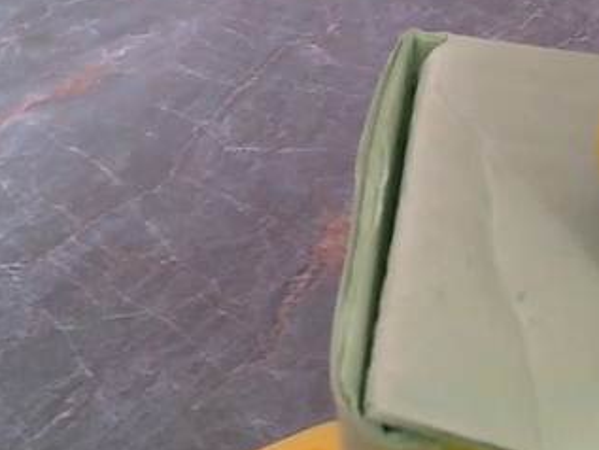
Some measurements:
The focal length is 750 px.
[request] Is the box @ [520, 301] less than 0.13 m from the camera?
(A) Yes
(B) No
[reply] (A)
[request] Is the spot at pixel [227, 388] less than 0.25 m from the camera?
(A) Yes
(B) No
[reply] (A)
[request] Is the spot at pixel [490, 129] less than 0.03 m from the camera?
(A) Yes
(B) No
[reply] (B)
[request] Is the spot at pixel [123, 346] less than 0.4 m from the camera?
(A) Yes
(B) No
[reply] (A)
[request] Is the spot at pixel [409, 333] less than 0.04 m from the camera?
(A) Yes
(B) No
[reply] (B)
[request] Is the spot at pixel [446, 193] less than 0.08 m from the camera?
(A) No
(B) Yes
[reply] (B)
